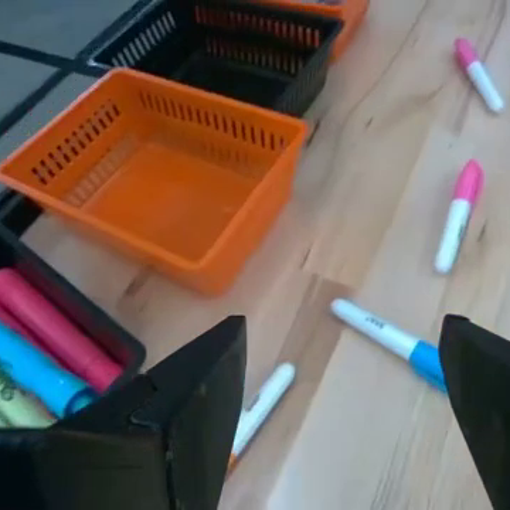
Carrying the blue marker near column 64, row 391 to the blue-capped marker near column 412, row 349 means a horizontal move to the right in the frame.
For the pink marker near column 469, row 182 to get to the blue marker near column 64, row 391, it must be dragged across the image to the left.
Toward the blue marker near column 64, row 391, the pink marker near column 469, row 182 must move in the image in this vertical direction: down.
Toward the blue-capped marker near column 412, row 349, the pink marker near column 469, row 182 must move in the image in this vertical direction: down.
